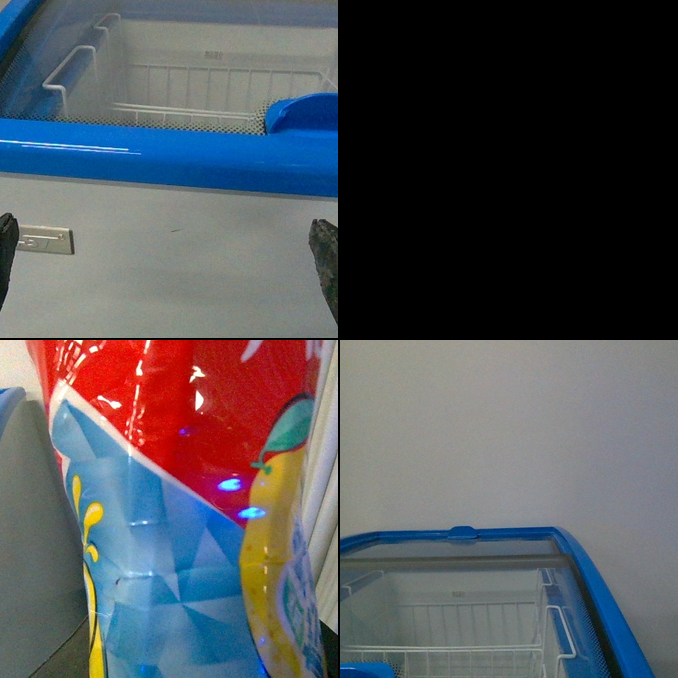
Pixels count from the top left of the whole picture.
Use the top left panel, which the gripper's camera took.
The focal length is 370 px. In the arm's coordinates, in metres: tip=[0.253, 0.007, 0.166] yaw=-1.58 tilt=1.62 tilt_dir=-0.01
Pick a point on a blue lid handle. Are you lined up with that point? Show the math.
Blue lid handle: pixel (332, 115)
Where the gripper would land if lowered straight down: (155, 318)
Gap right in the image ~ 0.117 m
Gap up in the image ~ 0.129 m
Image right, in the arm's axes = (cos(yaw), sin(yaw)) = (cos(-1.58), sin(-1.58)) = (-0.009, -1.000)
Image up, in the arm's axes = (-sin(yaw), cos(yaw)) = (1.000, -0.009)
Move = gap right * image right + gap up * image up = 0.117 * (-0.009, -1.000) + 0.129 * (1.000, -0.009) = (0.128, -0.118) m
Goal = tip + move = (0.253, 0.007) + (0.128, -0.118) = (0.381, -0.111) m
Length of the move = sqrt(0.128**2 + (-0.118)**2) = 0.174 m
Lined up (within 0.02 m)? 0.174 >= 0.02, so no
